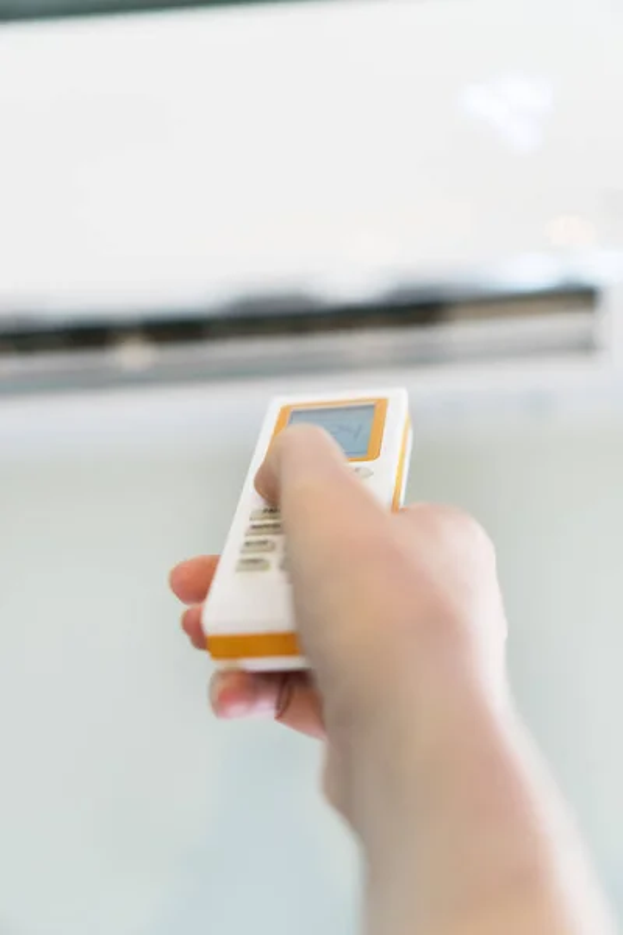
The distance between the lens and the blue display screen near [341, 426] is 0.588 m.
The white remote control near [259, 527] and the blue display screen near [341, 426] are 0.073 m apart.
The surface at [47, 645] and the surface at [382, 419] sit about 0.222 m from each other.
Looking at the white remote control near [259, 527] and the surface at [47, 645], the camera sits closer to the white remote control near [259, 527].
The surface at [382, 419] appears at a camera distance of 0.586 m.
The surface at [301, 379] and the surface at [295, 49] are 0.148 m apart.
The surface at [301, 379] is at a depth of 0.678 m.
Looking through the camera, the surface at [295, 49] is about 0.642 m away.
